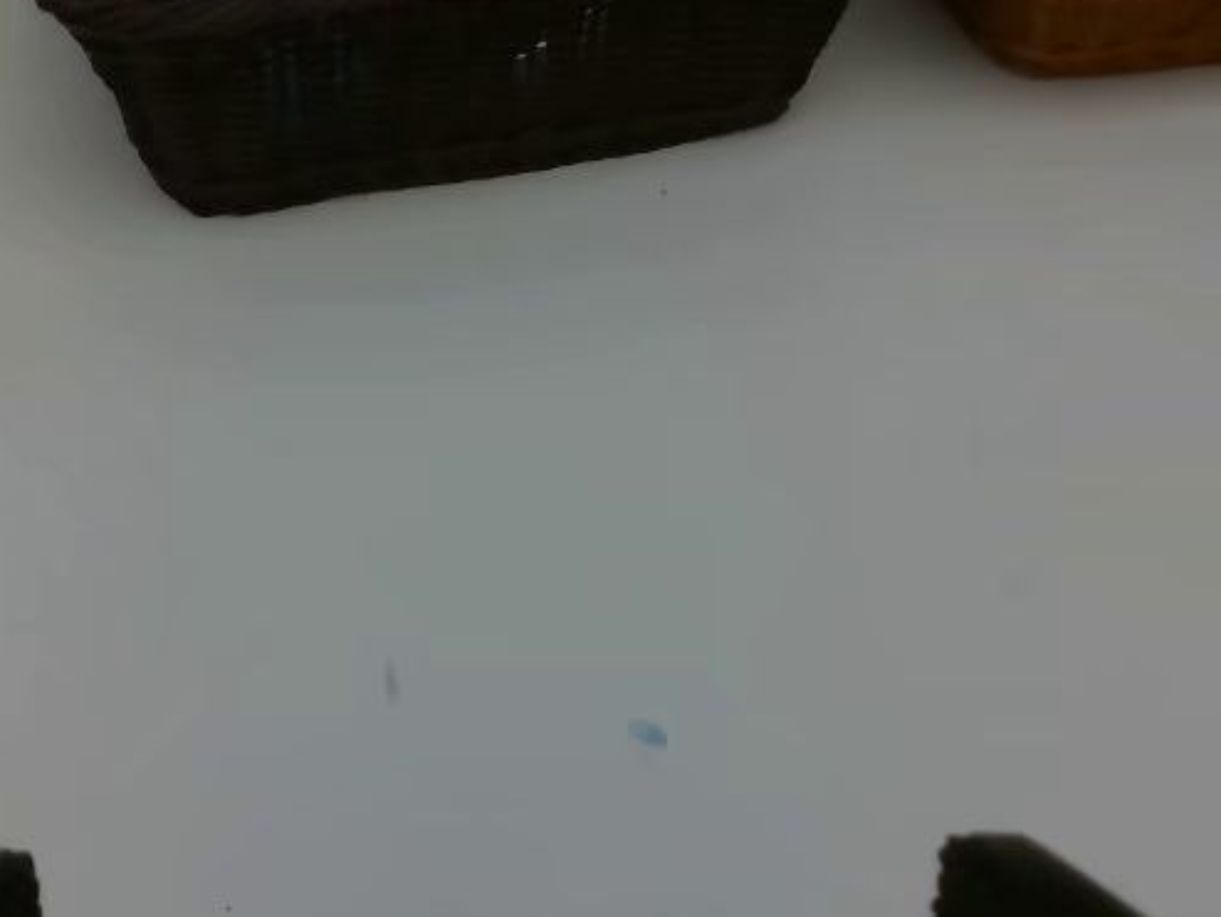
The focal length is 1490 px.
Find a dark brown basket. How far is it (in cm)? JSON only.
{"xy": [456, 97], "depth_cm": 51.3}
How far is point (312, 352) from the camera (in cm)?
50.0
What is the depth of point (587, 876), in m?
0.379
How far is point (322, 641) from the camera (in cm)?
42.5
